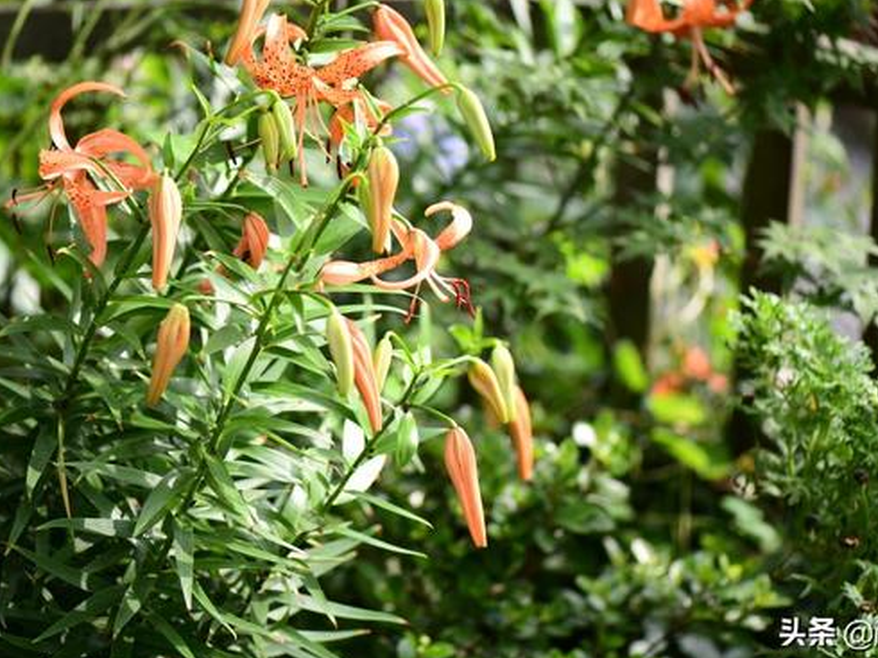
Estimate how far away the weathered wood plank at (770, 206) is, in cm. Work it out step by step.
Opposite edges: (774, 129), (757, 280)
Real size: about 14.2 cm
Size in the image = sqrt((774 - 757)^2 + (280 - 129)^2) = 152 px
Focal length: about 3250 px
Depth = focal length * real size / size in the image = 3250 * 14.2 / 152 = 303.6 cm
